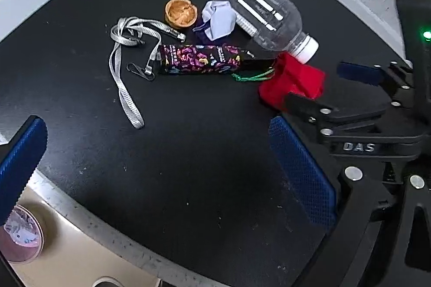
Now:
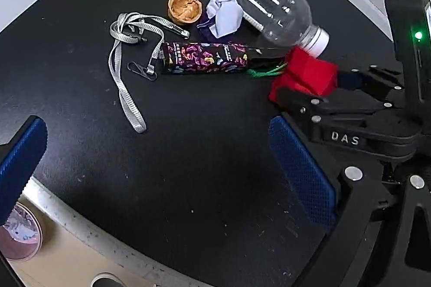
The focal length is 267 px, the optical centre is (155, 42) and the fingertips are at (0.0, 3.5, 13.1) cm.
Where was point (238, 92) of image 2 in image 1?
[233, 92]
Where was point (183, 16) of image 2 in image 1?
[180, 20]
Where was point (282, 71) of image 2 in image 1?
[273, 74]
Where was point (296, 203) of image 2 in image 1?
[290, 199]
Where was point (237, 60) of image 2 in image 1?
[230, 61]
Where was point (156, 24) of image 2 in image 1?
[154, 28]
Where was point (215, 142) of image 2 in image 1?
[212, 141]
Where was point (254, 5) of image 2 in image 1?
[247, 10]
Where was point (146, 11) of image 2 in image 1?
[144, 15]
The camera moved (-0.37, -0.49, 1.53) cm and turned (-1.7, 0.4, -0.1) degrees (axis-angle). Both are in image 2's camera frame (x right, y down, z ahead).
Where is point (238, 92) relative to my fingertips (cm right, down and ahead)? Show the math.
In image 1: (233, 92)
Lens distortion: small
Corrected for the turn = (233, 92) rotated by (1.7, -0.4, 0.1) degrees = (231, 84)
Parallax in y = 84 - 92 = -8 px, too small to triangulate
Depth ≈ 23.6 cm
Right of the camera ≈ 7.7 cm
Down from the camera ≈ 4.6 cm
Offset = (right, down, depth) - fingertips = (7.7, 4.6, 23.6) - (0.0, 3.5, 13.1) = (7.7, 1.1, 10.5) cm
Would the fingertips close on that exact spot? no
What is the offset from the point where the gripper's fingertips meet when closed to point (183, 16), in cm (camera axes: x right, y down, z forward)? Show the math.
In image 1: (180, 20)
Lens distortion: small
Corrected for the turn = (180, 20) rotated by (1.7, -0.4, 0.1) degrees = (178, 12)
Parallax in x = 178 - 183 = -5 px, too small to triangulate
Depth ≈ 25.8 cm
Right of the camera = (x - centre x) * depth / focal length = (183 - 155) * 25.8 / 267 = 2.7 cm
Down from the camera = (y - centre y) * depth / focal length = (16 - 42) * 25.8 / 267 = -2.5 cm
Offset = (right, down, depth) - fingertips = (2.7, -2.5, 25.8) - (0.0, 3.5, 13.1) = (2.7, -6.0, 12.7) cm
Would the fingertips close on that exact spot? no
